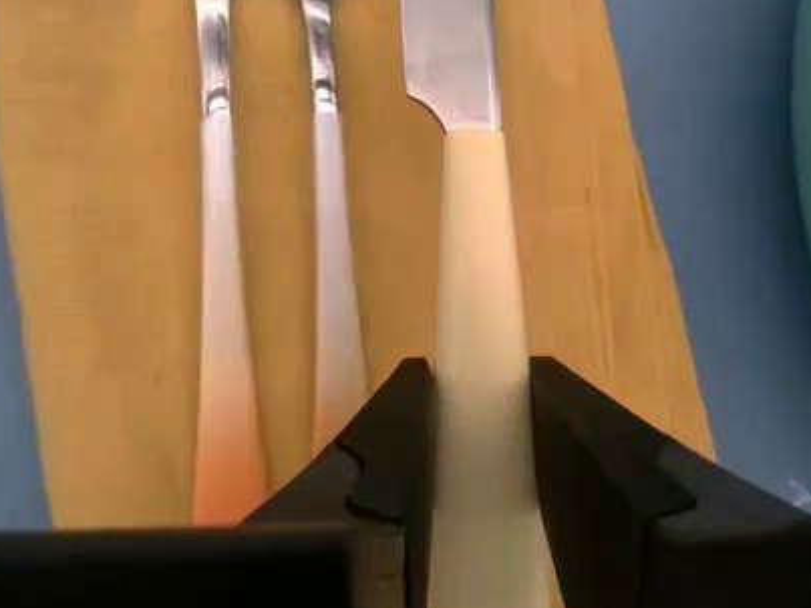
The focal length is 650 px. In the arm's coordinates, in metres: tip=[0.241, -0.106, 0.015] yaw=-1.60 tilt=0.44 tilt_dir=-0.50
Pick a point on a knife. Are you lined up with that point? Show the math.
Knife: pixel (443, 19)
Where the gripper would land: (472, 380)
Gap right in the picture ≈ -0.003 m
Gap up in the picture ≈ 0.066 m
Picture right, in the arm's axes = (cos(yaw), sin(yaw)) = (cos(-1.60), sin(-1.60)) = (-0.029, -1.000)
Picture up, in the arm's axes = (-sin(yaw), cos(yaw)) = (1.000, -0.029)
Move = gap right * picture right + gap up * picture up = -0.003 * (-0.029, -1.000) + 0.066 * (1.000, -0.029) = (0.066, 0.001) m
Goal = tip + move = (0.241, -0.106) + (0.066, 0.001) = (0.307, -0.105) m
Length of the move = sqrt(0.066^2 + 0.001^2) = 0.066 m
Lined up (within 0.02 m)? 0.066 >= 0.02, so no
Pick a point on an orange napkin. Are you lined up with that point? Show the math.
Orange napkin: pixel (85, 200)
Where the gripper would land: (472, 380)
Gap right in the picture ≈ -0.067 m
Gap up in the picture ≈ 0.032 m
Picture right, in the arm's axes = (cos(yaw), sin(yaw)) = (cos(-1.60), sin(-1.60)) = (-0.029, -1.000)
Picture up, in the arm's axes = (-sin(yaw), cos(yaw)) = (1.000, -0.029)
Move = gap right * picture right + gap up * picture up = -0.067 * (-0.029, -1.000) + 0.032 * (1.000, -0.029) = (0.034, 0.066) m
Goal = tip + move = (0.241, -0.106) + (0.034, 0.066) = (0.275, -0.040) m
Length of the move = sqrt(0.034^2 + 0.066^2) = 0.074 m
Lined up (within 0.02 m)? 0.074 >= 0.02, so no
